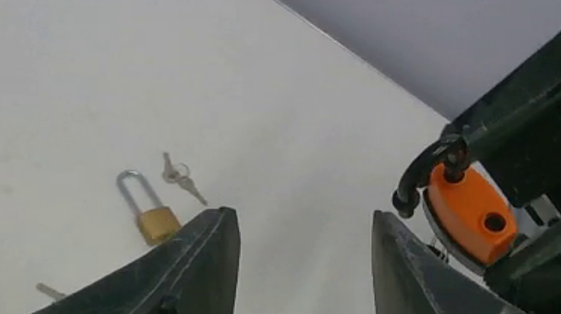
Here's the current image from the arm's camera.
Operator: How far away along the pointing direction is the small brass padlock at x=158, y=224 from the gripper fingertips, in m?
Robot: Close to 0.17 m.
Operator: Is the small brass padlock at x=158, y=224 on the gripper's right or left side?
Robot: Pretty sure it's left.
